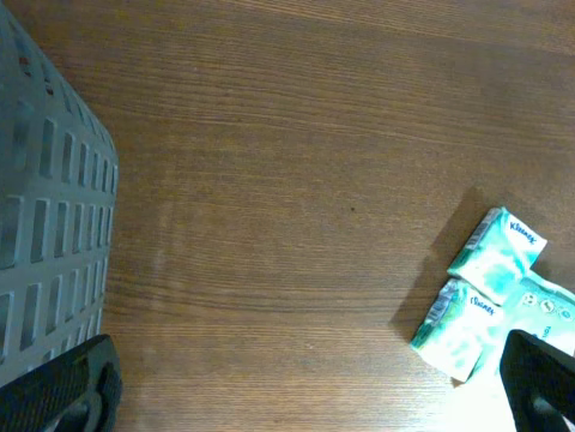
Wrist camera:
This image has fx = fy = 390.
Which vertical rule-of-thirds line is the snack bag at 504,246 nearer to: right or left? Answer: Right.
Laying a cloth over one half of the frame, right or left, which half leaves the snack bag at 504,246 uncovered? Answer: Left.
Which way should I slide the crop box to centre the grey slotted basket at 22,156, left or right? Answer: Left.
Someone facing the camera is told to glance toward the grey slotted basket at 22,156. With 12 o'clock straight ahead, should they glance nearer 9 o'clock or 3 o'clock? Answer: 3 o'clock.
